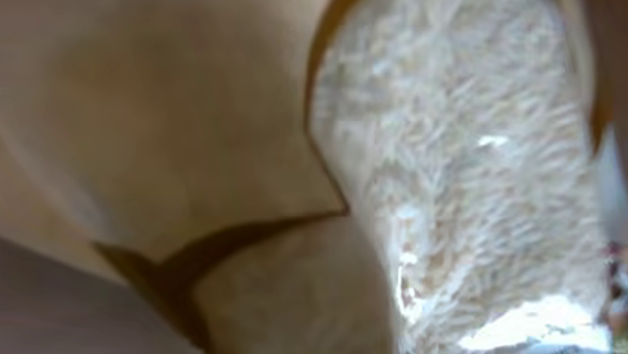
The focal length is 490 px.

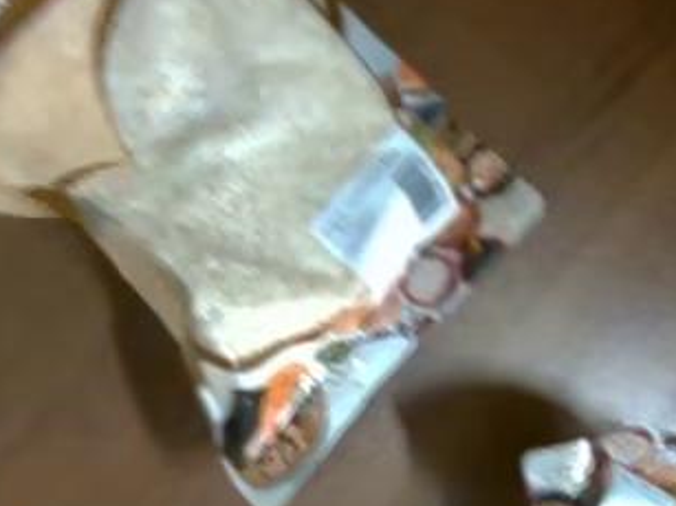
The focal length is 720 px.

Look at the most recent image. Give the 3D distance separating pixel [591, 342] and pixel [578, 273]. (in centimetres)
Roughly 2.9 centimetres.

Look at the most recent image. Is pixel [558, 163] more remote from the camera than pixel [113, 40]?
Yes

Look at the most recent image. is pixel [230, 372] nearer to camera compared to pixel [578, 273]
Yes

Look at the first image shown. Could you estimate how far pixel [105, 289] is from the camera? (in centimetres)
Maybe 13.2 centimetres.

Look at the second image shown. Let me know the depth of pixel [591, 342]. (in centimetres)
About 28.7 centimetres.

